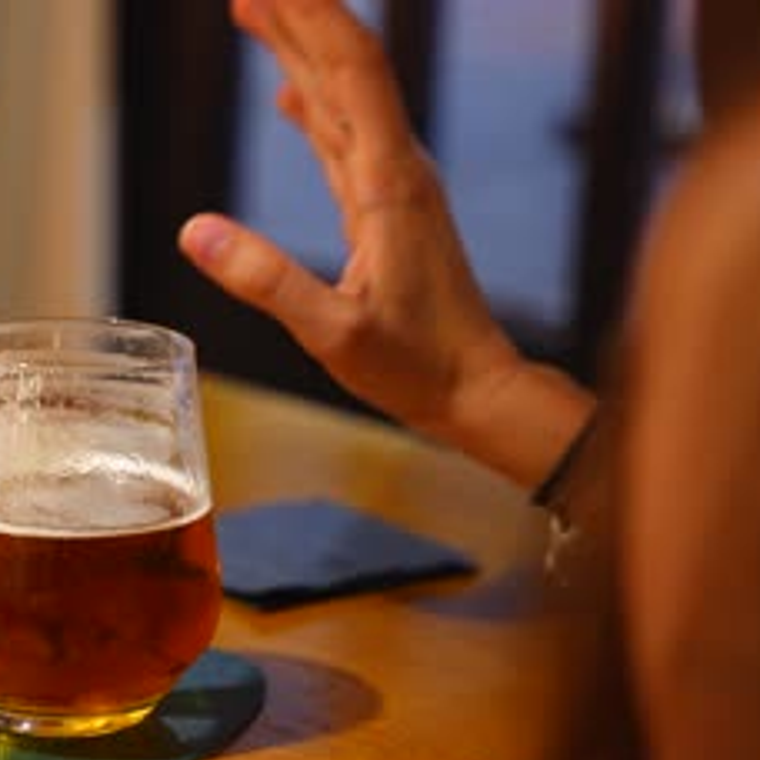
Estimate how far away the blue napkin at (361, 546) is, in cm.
103.2
